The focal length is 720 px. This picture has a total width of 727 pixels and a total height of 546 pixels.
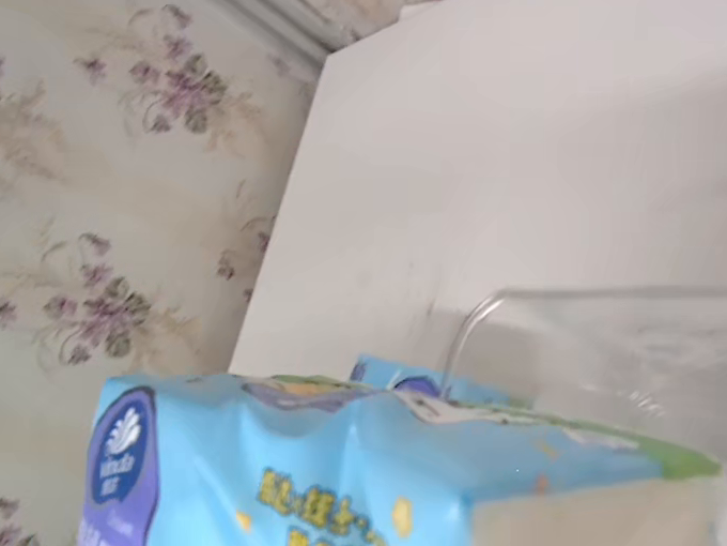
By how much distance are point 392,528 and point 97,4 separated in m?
0.725

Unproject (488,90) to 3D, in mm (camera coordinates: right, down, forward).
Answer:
(93, -116, 527)

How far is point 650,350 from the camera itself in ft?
1.066

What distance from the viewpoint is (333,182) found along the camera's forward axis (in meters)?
0.676

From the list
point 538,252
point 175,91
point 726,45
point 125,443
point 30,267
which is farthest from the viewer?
point 175,91

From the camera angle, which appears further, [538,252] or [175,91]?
[175,91]

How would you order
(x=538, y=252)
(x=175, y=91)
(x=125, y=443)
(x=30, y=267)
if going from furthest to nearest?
(x=175, y=91) > (x=30, y=267) > (x=538, y=252) > (x=125, y=443)

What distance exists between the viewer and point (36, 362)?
0.681 metres

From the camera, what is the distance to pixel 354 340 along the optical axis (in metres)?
0.547

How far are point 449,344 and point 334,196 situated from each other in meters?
0.249

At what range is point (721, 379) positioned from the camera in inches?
11.37

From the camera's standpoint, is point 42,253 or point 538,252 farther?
point 42,253

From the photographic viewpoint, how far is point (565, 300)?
0.384 meters

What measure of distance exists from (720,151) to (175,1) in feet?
1.866

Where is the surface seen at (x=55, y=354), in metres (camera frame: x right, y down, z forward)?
(-0.266, 0.075, 0.689)

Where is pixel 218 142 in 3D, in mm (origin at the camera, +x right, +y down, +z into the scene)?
(-133, -111, 772)

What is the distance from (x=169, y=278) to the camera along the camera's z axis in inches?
29.17

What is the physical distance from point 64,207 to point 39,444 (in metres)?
0.196

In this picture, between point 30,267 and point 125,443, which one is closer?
point 125,443

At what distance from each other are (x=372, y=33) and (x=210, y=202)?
0.218m

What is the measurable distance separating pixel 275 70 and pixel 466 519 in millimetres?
768

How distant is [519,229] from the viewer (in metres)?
0.440

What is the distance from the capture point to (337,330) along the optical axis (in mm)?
575
